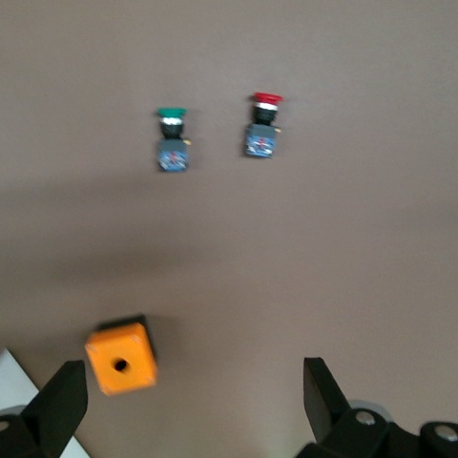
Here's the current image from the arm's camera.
Projected onto the approach axis, the distance from the fingertips to the orange box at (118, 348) comes to 13 in.
The lateral move that lines the hand up with the orange box is 5 in left.
